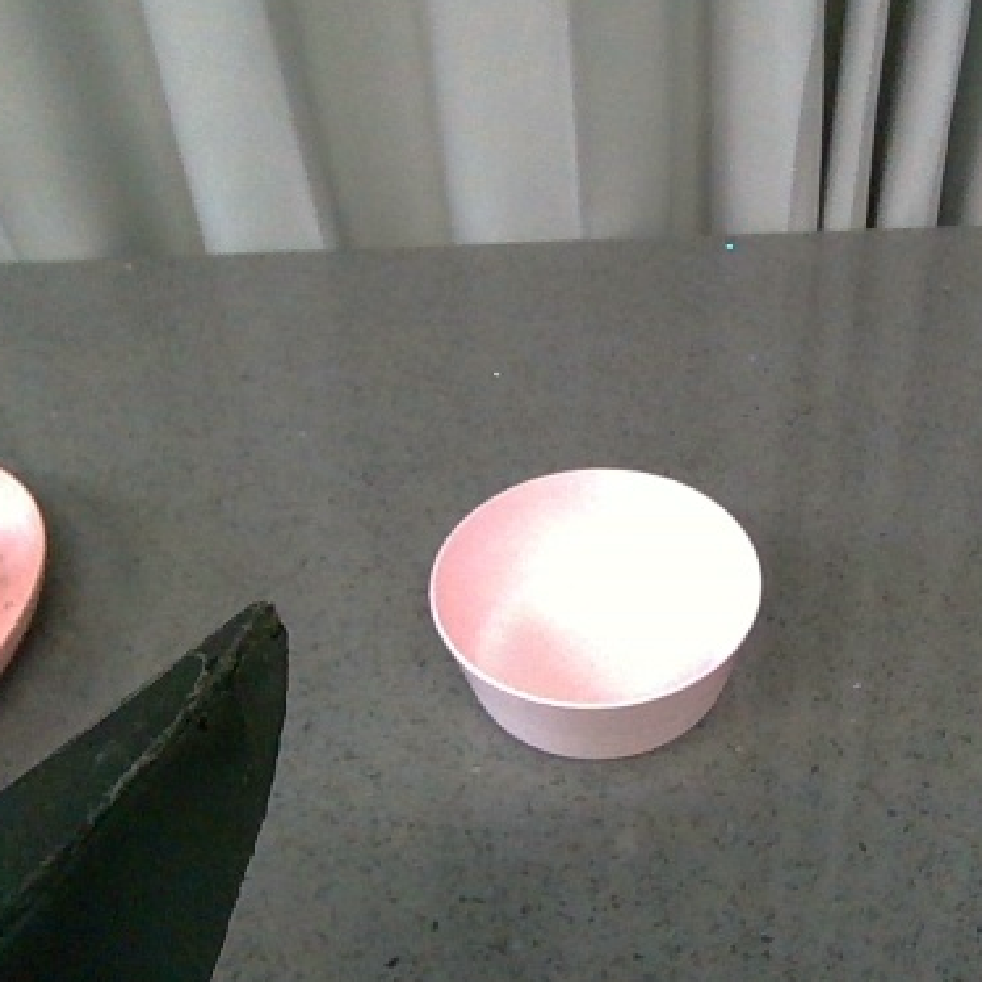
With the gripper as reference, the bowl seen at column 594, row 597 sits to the left.
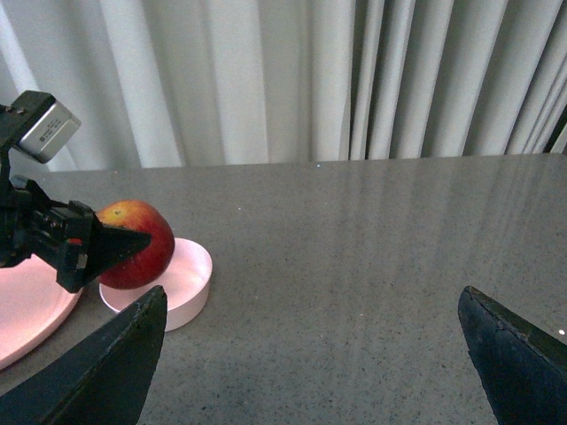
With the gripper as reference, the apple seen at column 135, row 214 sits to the left.
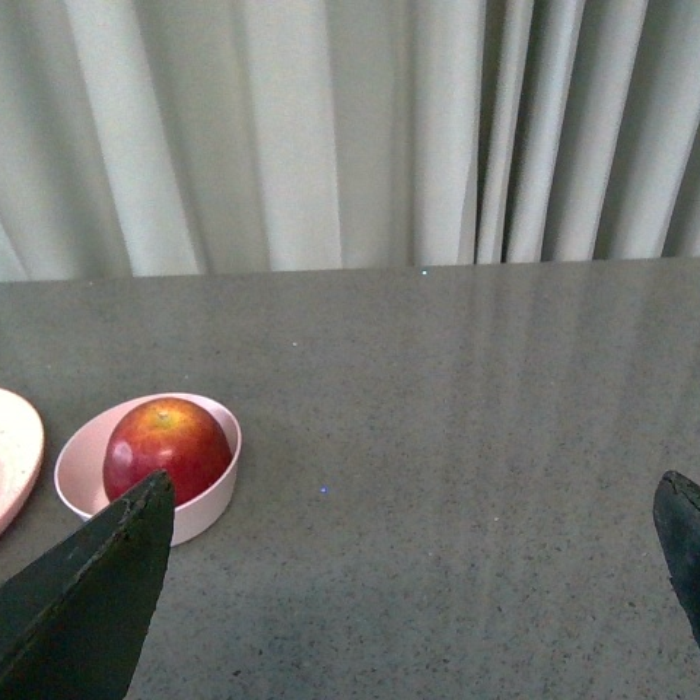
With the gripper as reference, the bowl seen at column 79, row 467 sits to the left.
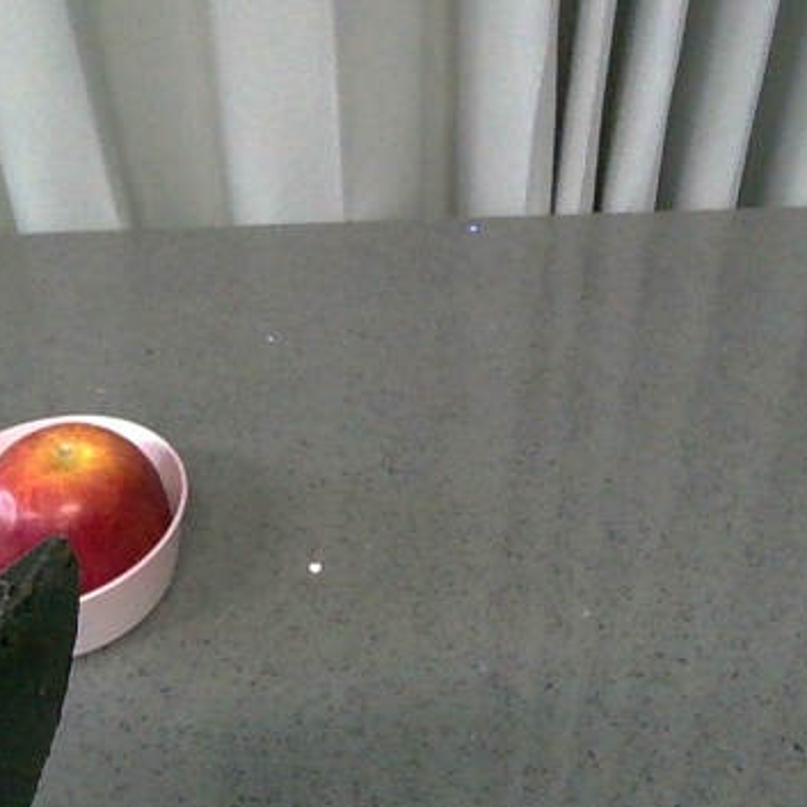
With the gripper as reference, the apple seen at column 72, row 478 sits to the left.
